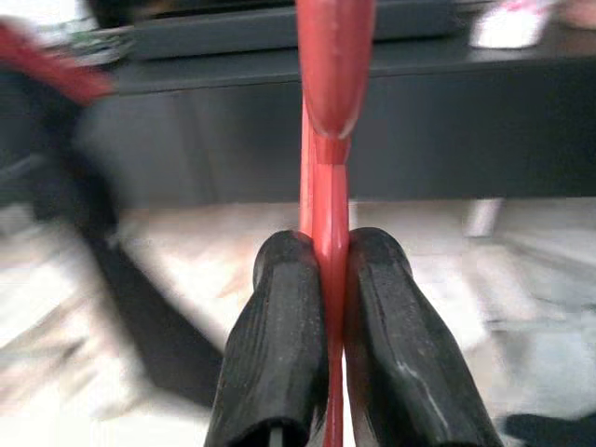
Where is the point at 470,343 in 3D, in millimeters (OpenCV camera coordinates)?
(400, 275, 879)

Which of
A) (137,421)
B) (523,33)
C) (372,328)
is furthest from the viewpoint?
(137,421)

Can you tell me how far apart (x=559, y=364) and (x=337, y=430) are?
970 millimetres

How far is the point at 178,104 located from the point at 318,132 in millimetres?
842

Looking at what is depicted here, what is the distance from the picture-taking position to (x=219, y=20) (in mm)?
848

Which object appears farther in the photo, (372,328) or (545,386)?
(545,386)

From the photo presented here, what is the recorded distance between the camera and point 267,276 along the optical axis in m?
0.074

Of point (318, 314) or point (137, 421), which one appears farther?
point (137, 421)

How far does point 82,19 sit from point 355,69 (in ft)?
4.064

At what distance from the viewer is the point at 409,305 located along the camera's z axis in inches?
2.50

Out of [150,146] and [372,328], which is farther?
[150,146]

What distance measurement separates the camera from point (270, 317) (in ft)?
0.202

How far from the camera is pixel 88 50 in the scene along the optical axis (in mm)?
1010

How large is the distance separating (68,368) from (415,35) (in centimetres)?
115.0

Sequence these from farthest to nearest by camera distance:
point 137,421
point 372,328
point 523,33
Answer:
point 137,421 > point 523,33 > point 372,328

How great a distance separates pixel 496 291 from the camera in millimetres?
967

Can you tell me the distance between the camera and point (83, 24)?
102.3cm

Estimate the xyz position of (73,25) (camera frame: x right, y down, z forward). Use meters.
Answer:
(-0.634, -0.561, 1.058)

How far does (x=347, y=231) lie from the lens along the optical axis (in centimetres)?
8.4

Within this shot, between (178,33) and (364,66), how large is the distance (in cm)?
95.1

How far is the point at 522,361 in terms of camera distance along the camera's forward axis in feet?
2.753

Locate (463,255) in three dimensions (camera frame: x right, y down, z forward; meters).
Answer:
(0.463, 0.087, 1.065)

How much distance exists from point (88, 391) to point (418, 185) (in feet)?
3.039
